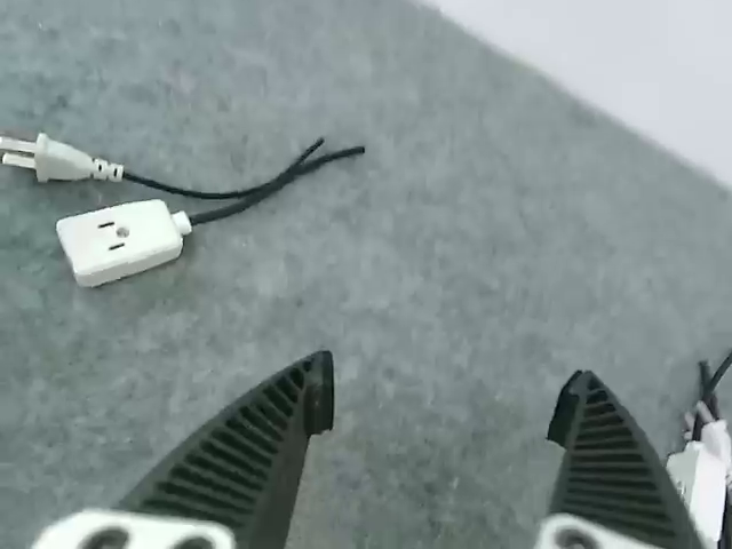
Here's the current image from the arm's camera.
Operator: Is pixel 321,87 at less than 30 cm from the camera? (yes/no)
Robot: no
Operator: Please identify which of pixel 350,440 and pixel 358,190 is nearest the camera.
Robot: pixel 350,440
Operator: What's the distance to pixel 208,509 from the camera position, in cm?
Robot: around 8.1 cm
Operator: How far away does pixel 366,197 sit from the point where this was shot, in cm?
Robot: around 36.3 cm
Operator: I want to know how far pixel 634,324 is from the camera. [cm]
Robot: around 39.5 cm
